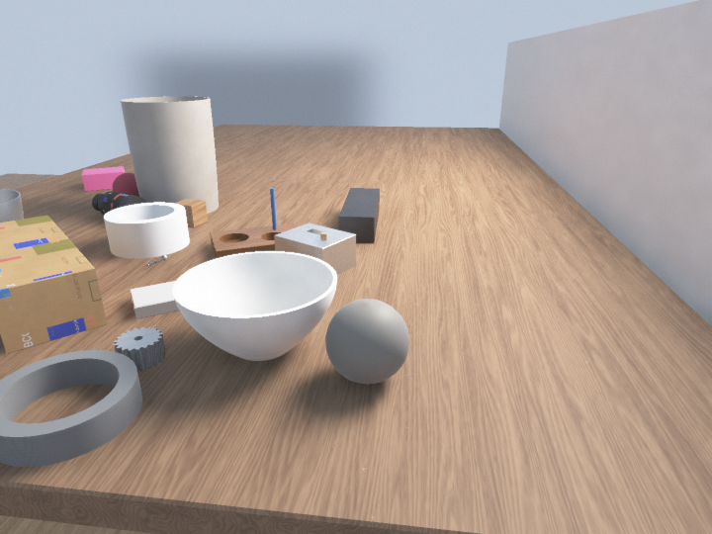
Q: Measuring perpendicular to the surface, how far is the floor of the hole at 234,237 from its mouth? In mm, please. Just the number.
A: 10
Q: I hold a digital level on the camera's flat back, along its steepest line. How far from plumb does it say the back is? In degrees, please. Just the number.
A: 23
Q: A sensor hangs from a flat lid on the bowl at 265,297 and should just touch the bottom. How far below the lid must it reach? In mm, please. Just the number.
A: 62
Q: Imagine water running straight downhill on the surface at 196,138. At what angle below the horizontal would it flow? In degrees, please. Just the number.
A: 89
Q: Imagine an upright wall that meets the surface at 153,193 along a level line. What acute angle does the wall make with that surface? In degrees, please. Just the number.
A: 3
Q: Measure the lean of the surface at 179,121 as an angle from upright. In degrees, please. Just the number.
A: 0
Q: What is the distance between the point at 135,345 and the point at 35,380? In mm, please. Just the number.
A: 73
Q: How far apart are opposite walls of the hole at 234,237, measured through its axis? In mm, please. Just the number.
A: 40
